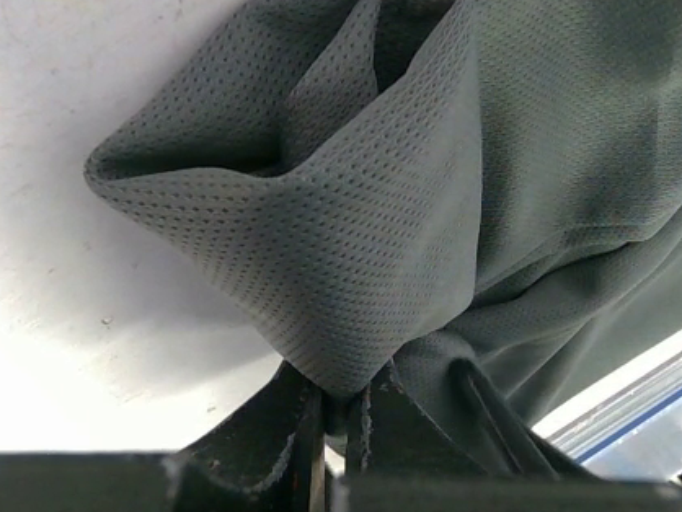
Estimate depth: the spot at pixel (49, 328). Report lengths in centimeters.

11.6 centimeters

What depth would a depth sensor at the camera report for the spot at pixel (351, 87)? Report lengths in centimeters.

9.4 centimeters

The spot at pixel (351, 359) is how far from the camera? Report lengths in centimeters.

10.9 centimeters

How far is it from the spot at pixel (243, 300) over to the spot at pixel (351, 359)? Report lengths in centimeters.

2.1 centimeters

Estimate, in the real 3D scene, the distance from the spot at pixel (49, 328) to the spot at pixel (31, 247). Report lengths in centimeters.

2.1 centimeters

